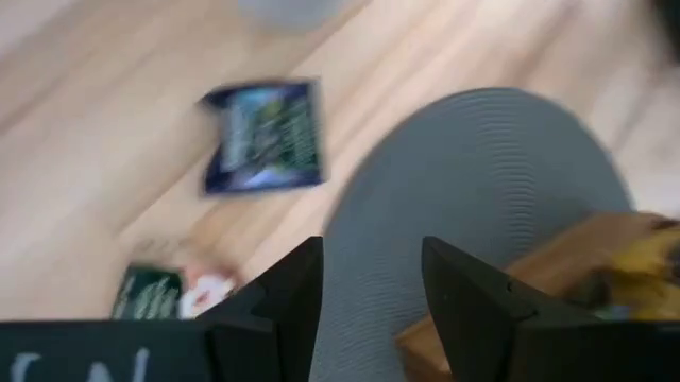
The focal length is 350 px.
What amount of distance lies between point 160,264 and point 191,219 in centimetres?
2.7

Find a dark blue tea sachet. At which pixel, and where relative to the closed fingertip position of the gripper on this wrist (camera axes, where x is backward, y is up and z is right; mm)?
[264,135], offset (-87, 53, -55)

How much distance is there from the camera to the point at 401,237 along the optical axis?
23.7 cm

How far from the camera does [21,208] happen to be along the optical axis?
15.6 centimetres

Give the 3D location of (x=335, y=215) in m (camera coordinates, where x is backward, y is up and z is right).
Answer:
(-0.217, -0.014, -0.005)

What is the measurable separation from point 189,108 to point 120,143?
38mm

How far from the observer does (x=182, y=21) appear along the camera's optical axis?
18.3 centimetres

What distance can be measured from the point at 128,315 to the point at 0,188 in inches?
3.15

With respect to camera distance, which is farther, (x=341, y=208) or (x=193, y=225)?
(x=341, y=208)

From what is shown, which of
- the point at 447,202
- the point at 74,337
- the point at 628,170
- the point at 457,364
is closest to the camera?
the point at 74,337

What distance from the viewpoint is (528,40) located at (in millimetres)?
292

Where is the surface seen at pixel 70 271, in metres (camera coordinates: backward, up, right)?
(-0.163, -0.037, -0.131)

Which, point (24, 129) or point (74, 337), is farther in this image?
point (24, 129)

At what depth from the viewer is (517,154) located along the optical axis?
28.3 centimetres

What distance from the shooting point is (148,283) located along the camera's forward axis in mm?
170

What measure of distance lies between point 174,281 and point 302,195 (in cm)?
8.3

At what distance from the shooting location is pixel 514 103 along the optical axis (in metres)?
0.281

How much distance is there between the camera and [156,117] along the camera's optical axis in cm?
17.8
